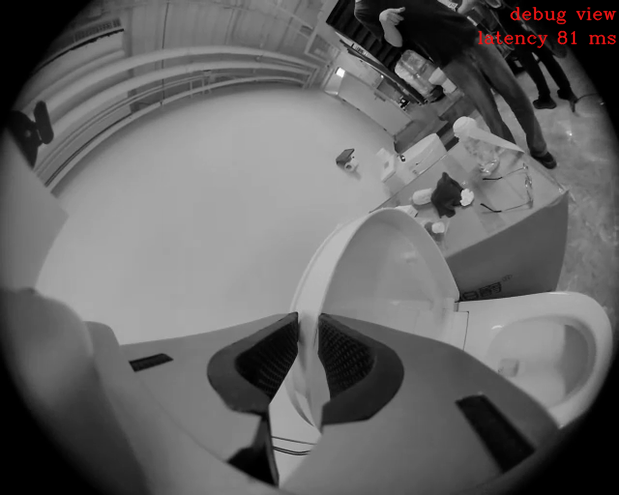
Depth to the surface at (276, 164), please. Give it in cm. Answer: Roughly 80.1 cm
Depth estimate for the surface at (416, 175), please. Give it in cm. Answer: Roughly 124.3 cm
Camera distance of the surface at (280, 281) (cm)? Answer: Roughly 55.1 cm
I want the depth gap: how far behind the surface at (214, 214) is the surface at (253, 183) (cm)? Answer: Roughly 14.1 cm
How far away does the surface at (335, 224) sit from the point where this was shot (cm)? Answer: Roughly 78.5 cm
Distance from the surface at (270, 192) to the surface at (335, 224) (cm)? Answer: Roughly 38.2 cm
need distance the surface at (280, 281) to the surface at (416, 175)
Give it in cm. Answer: Roughly 166.8 cm
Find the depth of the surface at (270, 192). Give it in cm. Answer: Roughly 70.2 cm
